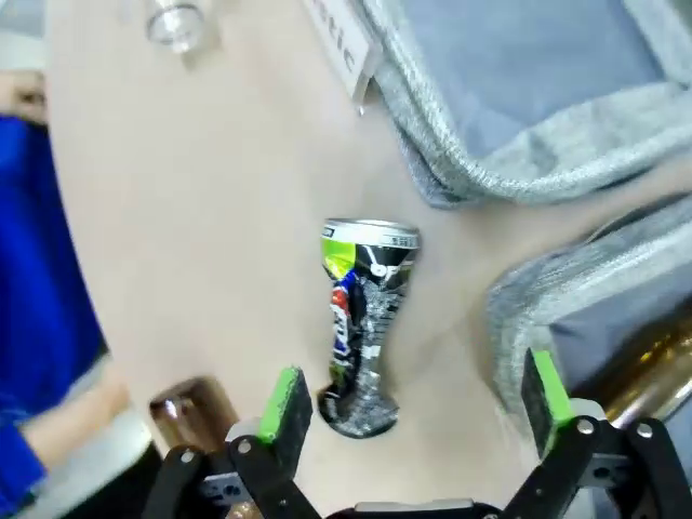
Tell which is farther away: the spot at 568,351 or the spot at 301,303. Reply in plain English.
From the camera's viewpoint, the farther of the spot at 568,351 and the spot at 301,303 is the spot at 301,303.
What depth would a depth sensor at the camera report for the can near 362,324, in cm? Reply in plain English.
Looking through the camera, the can near 362,324 is about 20.9 centimetres away.
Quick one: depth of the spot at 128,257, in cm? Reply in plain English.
The spot at 128,257 appears at a camera distance of 29.8 centimetres.
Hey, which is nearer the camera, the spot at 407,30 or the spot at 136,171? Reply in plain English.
Depth-wise, of the spot at 407,30 and the spot at 136,171, the nearer is the spot at 407,30.
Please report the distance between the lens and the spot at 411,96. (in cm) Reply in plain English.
In this image, the depth of the spot at 411,96 is roughly 14.7 centimetres.
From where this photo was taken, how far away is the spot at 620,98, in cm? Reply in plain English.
From where the picture was taken, the spot at 620,98 is about 18.3 centimetres away.
